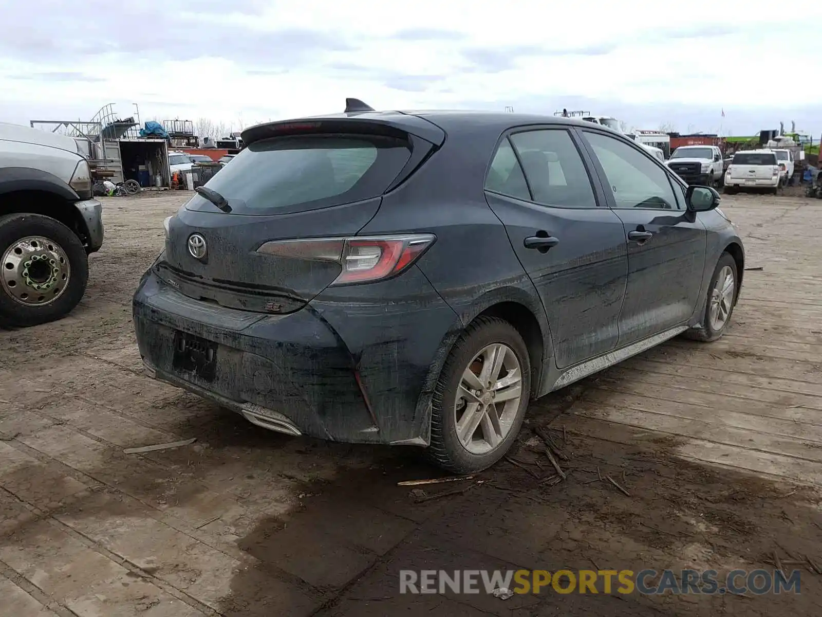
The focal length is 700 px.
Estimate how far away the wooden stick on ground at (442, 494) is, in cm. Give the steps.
Edge pixels: (414, 502), (477, 485)
Actual size ≈ 28.6 cm
Apparent size = √((477 − 414)² + (502 − 485)²) = 65 px
Distance = focal length × actual size / apparent size = 700 × 28.6 / 65 = 308.0 cm
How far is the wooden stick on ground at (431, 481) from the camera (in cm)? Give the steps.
Edge pixels: (397, 484), (474, 478)
Actual size ≈ 35.0 cm
Apparent size = √((474 − 397)² + (484 − 478)²) = 77 px
Distance = focal length × actual size / apparent size = 700 × 35.0 / 77 = 318.2 cm
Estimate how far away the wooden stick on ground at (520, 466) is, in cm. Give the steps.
Edge pixels: (505, 456), (540, 478)
Actual size ≈ 19.7 cm
Apparent size = √((540 − 505)² + (478 − 456)²) = 41 px
Distance = focal length × actual size / apparent size = 700 × 19.7 / 41 = 336.3 cm
